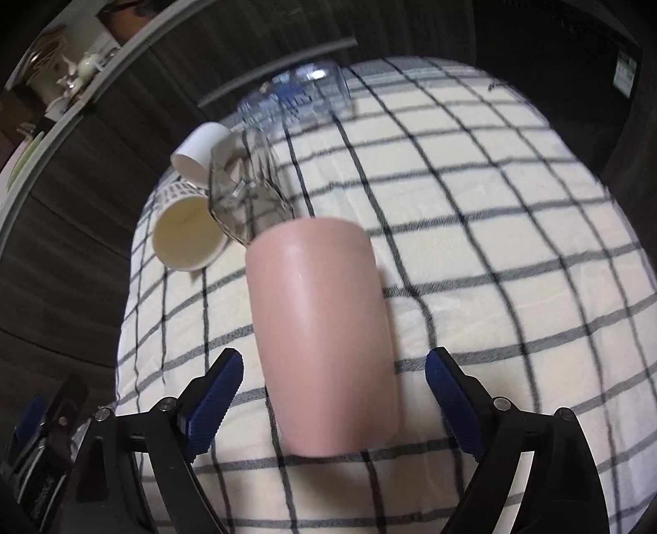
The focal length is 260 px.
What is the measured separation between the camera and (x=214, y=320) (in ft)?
0.66

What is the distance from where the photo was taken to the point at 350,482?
119 mm

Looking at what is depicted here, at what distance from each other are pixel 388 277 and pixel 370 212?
0.191 feet

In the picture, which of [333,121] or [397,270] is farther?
[333,121]

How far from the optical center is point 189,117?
758 mm

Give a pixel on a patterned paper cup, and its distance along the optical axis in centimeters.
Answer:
(186, 236), 20.5 centimeters

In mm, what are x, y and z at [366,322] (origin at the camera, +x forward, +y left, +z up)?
(115, -17, -25)

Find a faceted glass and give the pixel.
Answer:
(247, 191)

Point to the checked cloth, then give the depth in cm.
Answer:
[497, 228], 16.0 cm

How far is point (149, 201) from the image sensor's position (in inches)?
13.90

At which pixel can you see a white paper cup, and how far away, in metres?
(199,155), 0.238 metres

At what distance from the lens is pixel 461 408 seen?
0.07 metres

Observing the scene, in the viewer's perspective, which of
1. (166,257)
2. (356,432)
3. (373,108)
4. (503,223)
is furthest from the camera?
(373,108)

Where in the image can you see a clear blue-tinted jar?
[297,99]

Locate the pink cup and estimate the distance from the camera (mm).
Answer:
(322, 332), 108 mm

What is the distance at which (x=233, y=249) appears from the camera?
230mm

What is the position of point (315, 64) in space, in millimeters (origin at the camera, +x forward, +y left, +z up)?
(217, 16, 222)

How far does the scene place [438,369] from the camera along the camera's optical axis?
0.10 meters

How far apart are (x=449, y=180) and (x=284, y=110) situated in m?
0.19

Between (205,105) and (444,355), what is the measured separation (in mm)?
1025

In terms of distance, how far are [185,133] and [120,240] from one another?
1.595 feet

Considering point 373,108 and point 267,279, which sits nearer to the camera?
point 267,279

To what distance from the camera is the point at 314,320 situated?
0.357 feet
